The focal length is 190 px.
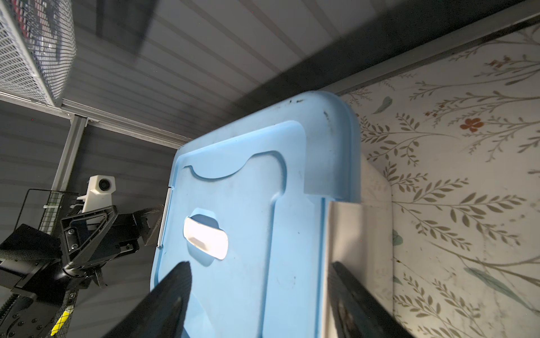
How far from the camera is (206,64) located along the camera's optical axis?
0.357 metres

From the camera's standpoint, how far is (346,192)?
10.1cm

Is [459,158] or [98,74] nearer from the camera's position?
[459,158]

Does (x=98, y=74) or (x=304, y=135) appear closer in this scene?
(x=304, y=135)

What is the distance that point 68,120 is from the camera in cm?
60.5

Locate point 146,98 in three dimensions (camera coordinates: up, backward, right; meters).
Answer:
(0.169, -0.518, -0.309)

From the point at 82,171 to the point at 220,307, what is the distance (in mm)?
721

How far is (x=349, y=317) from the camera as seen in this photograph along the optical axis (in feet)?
0.256

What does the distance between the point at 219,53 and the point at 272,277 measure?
32.9 centimetres

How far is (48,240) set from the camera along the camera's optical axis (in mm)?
311

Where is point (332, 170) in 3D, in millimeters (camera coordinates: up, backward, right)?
(-3, -106, 40)

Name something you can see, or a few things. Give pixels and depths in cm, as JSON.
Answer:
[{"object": "latch", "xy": [345, 234], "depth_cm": 9.9}]

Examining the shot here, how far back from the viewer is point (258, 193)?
0.153 metres

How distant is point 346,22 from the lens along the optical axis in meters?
0.246

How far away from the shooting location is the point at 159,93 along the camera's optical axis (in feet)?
1.584

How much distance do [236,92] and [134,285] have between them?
0.745 m

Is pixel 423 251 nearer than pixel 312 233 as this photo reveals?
No

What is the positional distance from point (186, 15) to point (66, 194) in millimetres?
651
